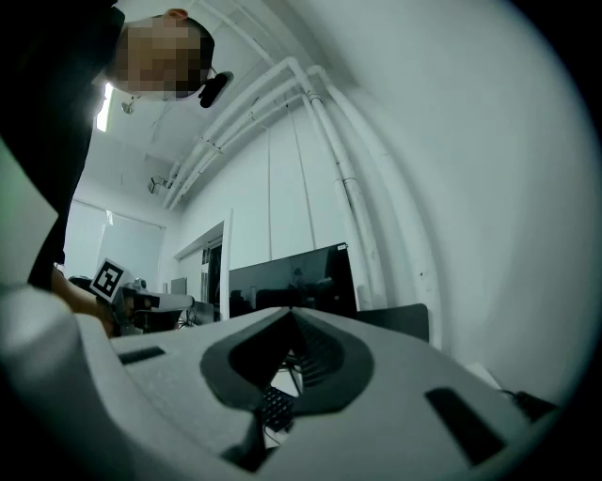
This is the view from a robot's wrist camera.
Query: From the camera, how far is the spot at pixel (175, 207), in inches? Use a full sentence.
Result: The spot at pixel (175, 207) has a depth from the camera of 95.9in.
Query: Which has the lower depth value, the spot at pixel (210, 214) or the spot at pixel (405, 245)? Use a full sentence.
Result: Looking at the spot at pixel (210, 214) and the spot at pixel (405, 245), the camera sits closer to the spot at pixel (405, 245).
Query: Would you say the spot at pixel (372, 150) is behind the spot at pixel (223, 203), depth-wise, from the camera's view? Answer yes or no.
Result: no
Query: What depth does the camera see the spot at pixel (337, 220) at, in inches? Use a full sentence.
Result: The distance from the camera to the spot at pixel (337, 220) is 26.8in.
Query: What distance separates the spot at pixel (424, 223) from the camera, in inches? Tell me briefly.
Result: The spot at pixel (424, 223) is at a depth of 17.4in.
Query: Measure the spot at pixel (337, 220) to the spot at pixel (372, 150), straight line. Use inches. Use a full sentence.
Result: The distance separating the spot at pixel (337, 220) and the spot at pixel (372, 150) is roughly 14.9in.
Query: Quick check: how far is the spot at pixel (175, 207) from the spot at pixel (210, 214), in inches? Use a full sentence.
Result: The estimated distance from the spot at pixel (210, 214) to the spot at pixel (175, 207) is 70.4in.
